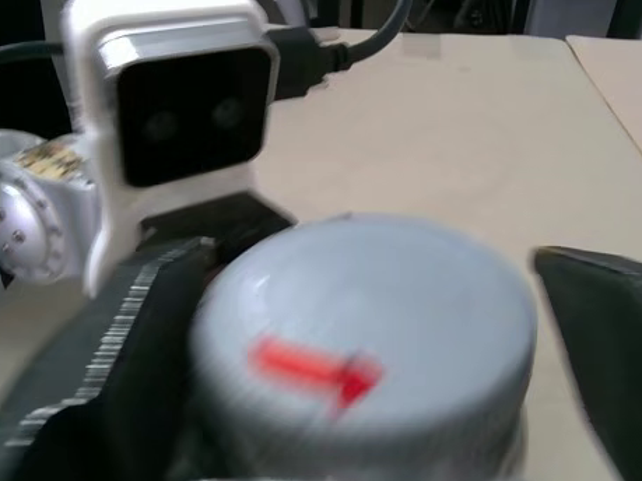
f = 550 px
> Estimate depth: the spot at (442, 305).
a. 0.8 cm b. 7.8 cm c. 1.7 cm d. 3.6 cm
b
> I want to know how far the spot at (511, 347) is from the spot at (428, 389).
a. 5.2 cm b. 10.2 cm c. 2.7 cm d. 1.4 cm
d
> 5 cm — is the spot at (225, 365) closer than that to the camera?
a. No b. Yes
a
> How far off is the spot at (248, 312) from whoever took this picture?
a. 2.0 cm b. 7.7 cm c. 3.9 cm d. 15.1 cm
b
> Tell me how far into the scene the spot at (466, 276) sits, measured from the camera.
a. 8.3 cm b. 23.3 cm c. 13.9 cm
a
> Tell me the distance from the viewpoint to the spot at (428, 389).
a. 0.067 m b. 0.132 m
a
